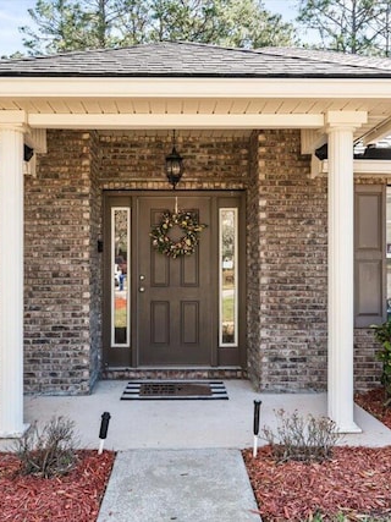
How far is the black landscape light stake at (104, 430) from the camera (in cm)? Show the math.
Edges: (107, 411), (98, 453)
Real span ≈ 31.6 cm
Span in the image = √((107 - 98)² + (453 - 411)²) = 43 px
Focal length ≈ 510 px
Distance = focal length × real span / span in the image = 510 × 31.6 / 43 = 374.8 cm
